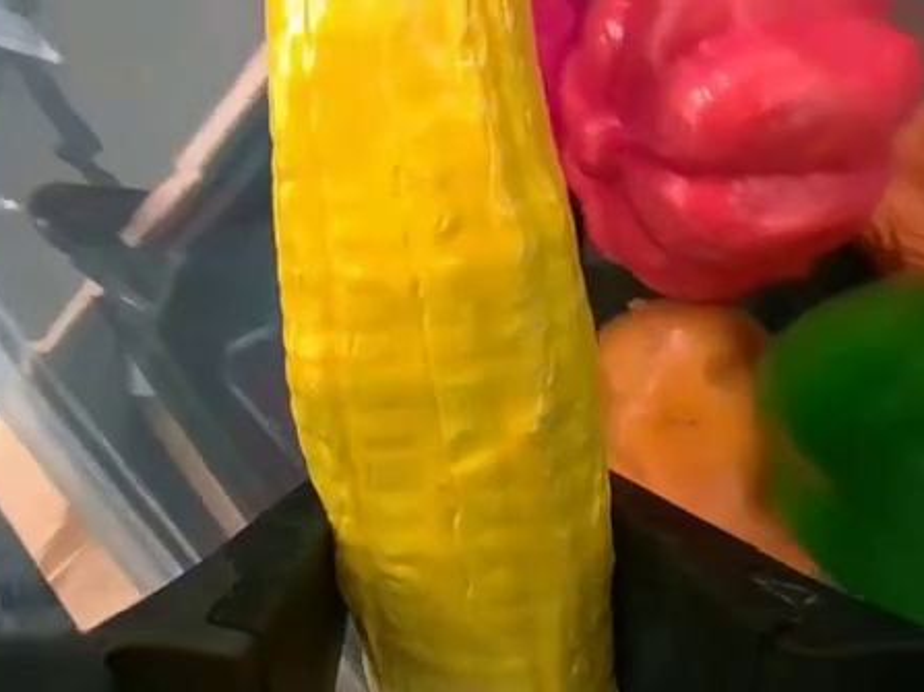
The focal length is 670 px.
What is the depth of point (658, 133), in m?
0.146
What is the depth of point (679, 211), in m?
0.150
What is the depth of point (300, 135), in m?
0.071
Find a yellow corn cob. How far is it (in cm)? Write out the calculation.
Position in the image: (433, 354)
Edges: (289, 384), (595, 357)
Span in pixels = √((595 − 289)² + (384 − 357)²) = 307 px
Real span ≈ 3.6 cm
Depth = focal length × real span / span in pixels = 670 × 3.6 / 307 = 7.9 cm
